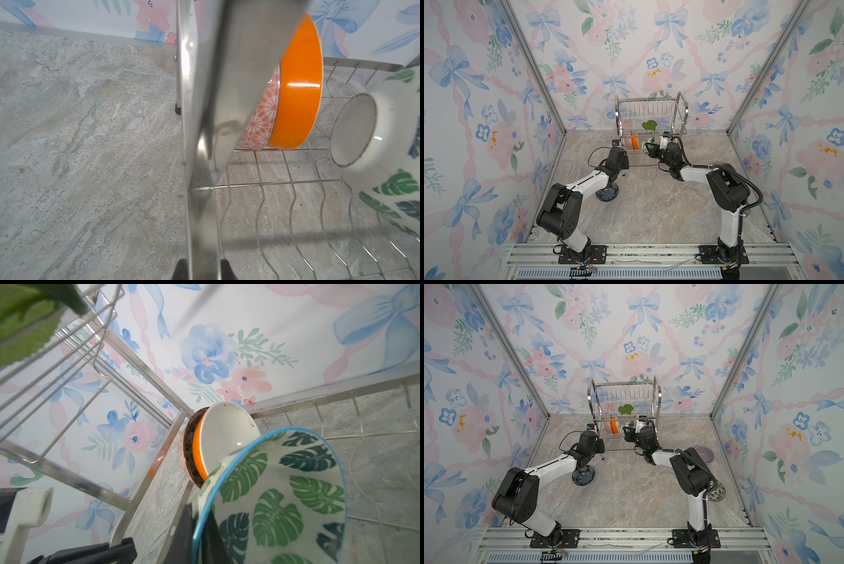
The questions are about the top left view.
**Question:** Need the left-right offset of the pink-patterned bowl at [262, 116] wrt the fingertips. I need it in cm.
**Answer:** 4.2 centimetres right

**Question:** Should the end effector go left or right so it's aligned with the orange bowl at [298, 95]?
**Answer:** right

**Question:** What is the separation between the fingertips and the dish rack at [202, 213] (cm)?
**Answer:** around 3.3 centimetres

**Question:** how far forward along the tool axis is the orange bowl at [298, 95] relative to the finger tips
I need it in cm.
**Answer:** around 8.5 centimetres

**Question:** In the wrist cam, what up/down offset separates the end effector's pointing axis from the pink-patterned bowl at [262, 116] (cm)?
**Answer:** 4.4 centimetres up

**Question:** How far forward of the tool tip is the pink-patterned bowl at [262, 116], along the tool axis (cm)?
**Answer:** around 8.3 centimetres

**Question:** up or down in the cam view to aim at the orange bowl at [298, 95]
**Answer:** up

